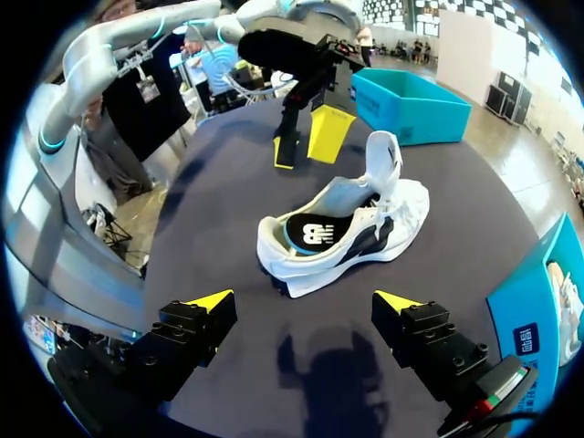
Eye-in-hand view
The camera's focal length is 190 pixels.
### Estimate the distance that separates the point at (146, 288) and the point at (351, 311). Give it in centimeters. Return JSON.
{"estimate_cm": 41.4}

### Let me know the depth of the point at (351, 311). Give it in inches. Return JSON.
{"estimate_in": 9.5}

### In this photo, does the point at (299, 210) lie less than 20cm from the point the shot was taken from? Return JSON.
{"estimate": false}

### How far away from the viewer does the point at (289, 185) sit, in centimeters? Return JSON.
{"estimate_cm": 39.5}

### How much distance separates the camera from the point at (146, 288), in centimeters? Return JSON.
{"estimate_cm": 29.5}

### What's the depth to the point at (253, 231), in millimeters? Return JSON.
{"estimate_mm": 342}

